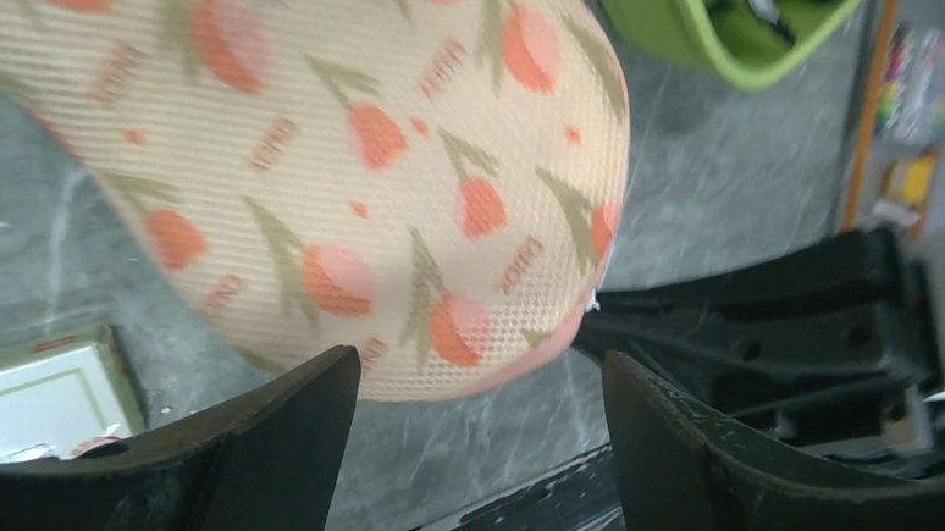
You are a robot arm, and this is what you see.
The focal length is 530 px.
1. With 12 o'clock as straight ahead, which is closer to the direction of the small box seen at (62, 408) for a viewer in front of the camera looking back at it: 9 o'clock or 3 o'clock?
3 o'clock
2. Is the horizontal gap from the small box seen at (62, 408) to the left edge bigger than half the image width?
no
